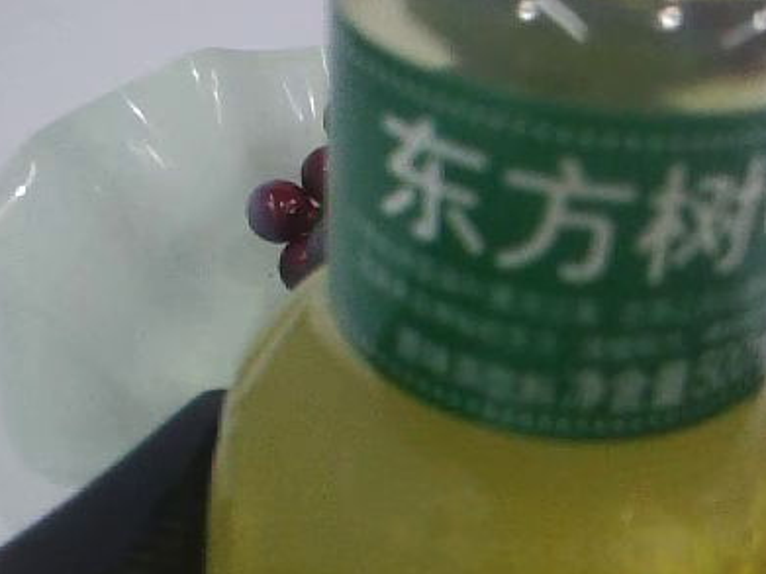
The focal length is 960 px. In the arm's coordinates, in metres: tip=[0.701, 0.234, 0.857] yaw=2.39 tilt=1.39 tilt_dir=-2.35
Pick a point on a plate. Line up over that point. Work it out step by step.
Plate: at (126, 277)
Going straight down, the gripper lands: below the picture
Gap right in the picture ≈ -0.101 m
Gap up in the picture ≈ 0.141 m
Picture right, in the arm's axes = (cos(yaw), sin(yaw)) = (cos(2.39), sin(2.39)) = (-0.731, 0.683)
Picture up, in the arm's axes = (-sin(yaw), cos(yaw)) = (-0.683, -0.731)
Move = gap right × picture right + gap up × picture up = -0.101 × (-0.731, 0.683) + 0.141 × (-0.683, -0.731) = (-0.022, -0.172) m
Goal = tip + move = (0.701, 0.234) + (-0.022, -0.172) = (0.679, 0.062) m
Distance to move = √((-0.022)² + (-0.172)²) = 0.173 m
Lined up before the move (within 0.02 m)? 0.173 ≥ 0.02, so no
